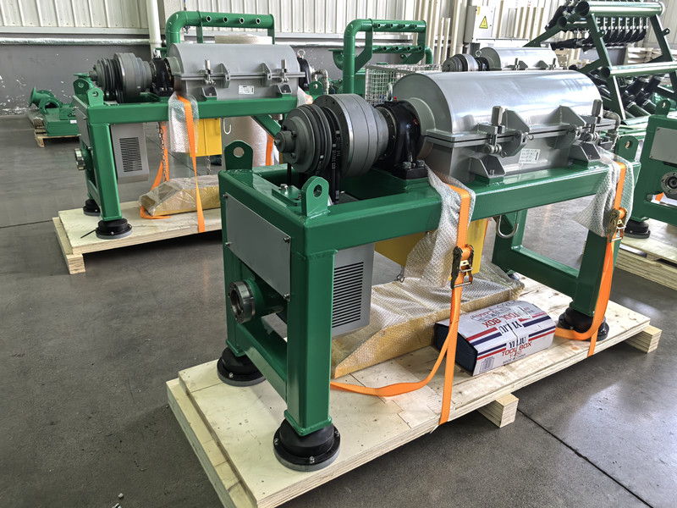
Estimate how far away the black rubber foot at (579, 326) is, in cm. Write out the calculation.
Edges: (559, 315), (608, 332)
Actual size ~ 25.6 cm
Apparent size = sqrt((608 - 559)**2 + (332 - 315)**2) = 52 px
Focal length ~ 530 px
Distance = focal length * actual size / apparent size = 530 * 25.6 / 52 = 260.9 cm
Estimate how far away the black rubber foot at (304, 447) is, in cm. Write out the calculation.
Edges: (272, 443), (340, 443)
Actual size ~ 23.3 cm
Apparent size = 340 - 272 = 68 px
Distance = focal length * actual size / apparent size = 530 * 23.3 / 68 = 181.6 cm
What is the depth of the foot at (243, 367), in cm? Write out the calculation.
Edges: (218, 359), (263, 380)
Actual size ~ 21.2 cm
Apparent size = sqrt((263 - 218)**2 + (380 - 359)**2) = 50 px
Distance = focal length * actual size / apparent size = 530 * 21.2 / 50 = 224.7 cm
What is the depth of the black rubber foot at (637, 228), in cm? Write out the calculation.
Edges: (624, 231), (650, 231)
Actual size ~ 19.2 cm
Apparent size = 650 - 624 = 26 px
Distance = focal length * actual size / apparent size = 530 * 19.2 / 26 = 391.4 cm
